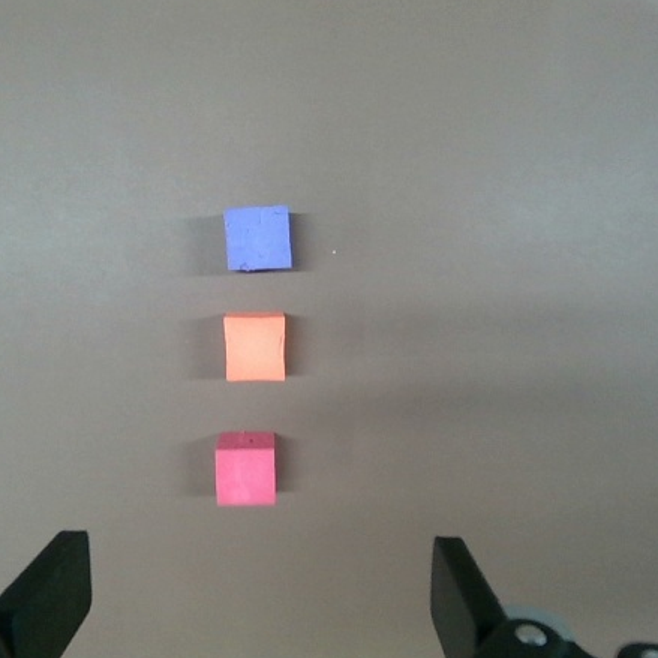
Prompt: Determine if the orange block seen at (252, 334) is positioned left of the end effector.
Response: yes

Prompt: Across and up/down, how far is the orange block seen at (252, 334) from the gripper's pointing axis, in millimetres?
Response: left: 36mm and up: 41mm

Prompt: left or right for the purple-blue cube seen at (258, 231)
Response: left

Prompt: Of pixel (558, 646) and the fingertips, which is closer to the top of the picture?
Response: the fingertips

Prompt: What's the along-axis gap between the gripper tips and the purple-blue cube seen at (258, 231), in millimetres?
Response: 407mm

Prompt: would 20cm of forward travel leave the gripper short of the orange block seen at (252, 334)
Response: yes

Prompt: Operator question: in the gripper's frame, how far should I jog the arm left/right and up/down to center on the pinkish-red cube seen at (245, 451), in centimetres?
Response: left: 4.4cm and down: 7.8cm

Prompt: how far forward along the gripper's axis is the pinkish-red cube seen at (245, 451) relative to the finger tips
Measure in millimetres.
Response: 417mm

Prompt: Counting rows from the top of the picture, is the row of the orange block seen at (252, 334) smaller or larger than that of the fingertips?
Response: smaller

